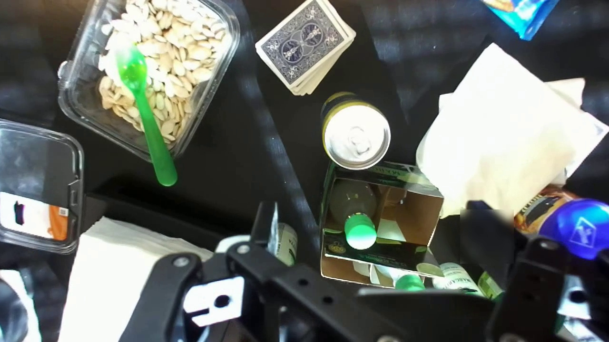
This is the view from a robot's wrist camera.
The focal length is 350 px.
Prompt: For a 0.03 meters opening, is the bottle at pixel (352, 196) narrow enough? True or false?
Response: false

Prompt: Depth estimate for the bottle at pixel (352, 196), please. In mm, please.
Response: 346 millimeters

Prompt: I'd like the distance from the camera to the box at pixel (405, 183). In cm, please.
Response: 35.7 centimeters

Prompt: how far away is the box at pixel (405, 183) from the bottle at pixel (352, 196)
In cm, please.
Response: 5.8 centimeters

